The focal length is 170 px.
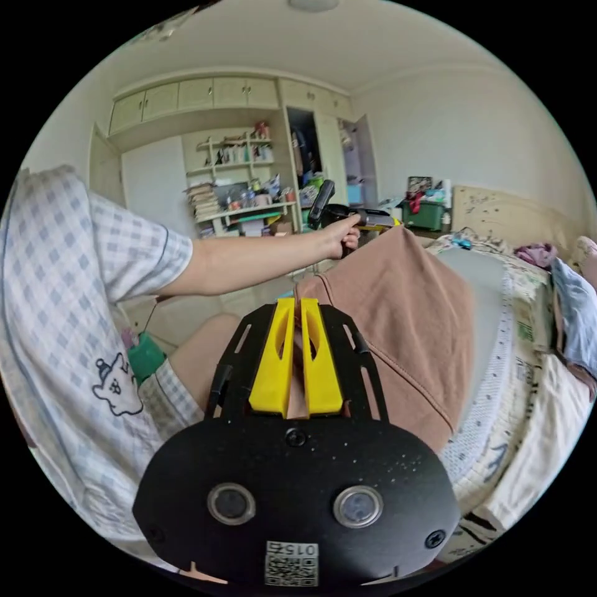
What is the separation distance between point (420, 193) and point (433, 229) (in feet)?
1.68

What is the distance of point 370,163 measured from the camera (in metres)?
2.31

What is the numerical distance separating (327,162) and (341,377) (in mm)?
3086

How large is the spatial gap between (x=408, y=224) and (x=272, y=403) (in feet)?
8.86

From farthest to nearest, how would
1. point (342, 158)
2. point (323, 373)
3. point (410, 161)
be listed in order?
point (342, 158) → point (410, 161) → point (323, 373)

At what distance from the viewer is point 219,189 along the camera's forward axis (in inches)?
81.26

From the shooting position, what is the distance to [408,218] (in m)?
1.96

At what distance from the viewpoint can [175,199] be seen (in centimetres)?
191.8

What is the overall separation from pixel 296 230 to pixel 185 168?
198.5 centimetres

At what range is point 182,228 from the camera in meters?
2.12

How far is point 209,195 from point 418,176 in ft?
9.50

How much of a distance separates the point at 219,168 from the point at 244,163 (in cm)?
38.2

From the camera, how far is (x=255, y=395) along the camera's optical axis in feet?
0.20

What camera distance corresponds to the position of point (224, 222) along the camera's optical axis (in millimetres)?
2001

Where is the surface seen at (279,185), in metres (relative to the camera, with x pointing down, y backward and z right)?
(-1.799, -2.354, -0.302)

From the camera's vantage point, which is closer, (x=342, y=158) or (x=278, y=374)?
(x=278, y=374)

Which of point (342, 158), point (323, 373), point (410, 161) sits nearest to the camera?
point (323, 373)

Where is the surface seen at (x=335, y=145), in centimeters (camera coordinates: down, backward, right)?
(-251.8, -213.4, 59.1)

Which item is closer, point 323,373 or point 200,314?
point 323,373

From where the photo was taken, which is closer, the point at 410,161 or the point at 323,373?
the point at 323,373

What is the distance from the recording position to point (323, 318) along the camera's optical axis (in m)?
0.10

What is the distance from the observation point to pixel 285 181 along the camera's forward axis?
224.6cm

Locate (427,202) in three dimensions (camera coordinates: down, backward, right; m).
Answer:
(-1.252, -1.645, 1.627)
